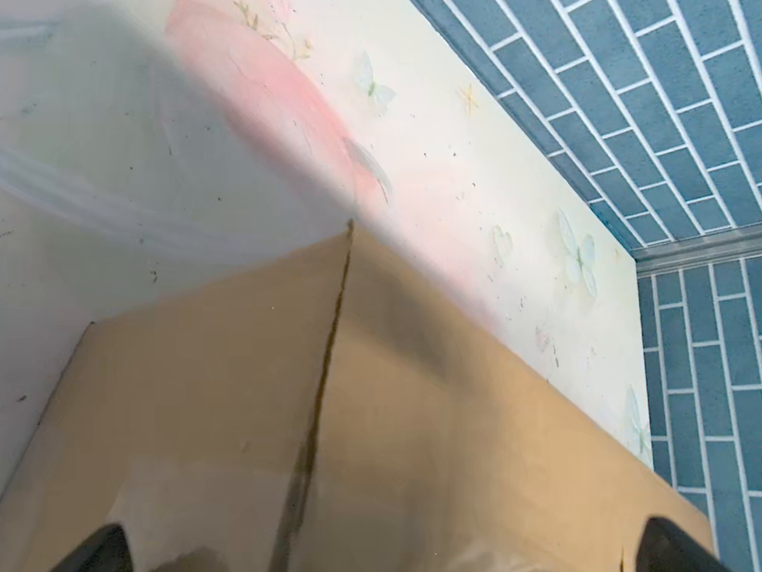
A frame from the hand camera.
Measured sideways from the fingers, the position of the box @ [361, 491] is 0.2 cm left.
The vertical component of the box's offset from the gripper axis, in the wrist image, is 1.2 cm up.
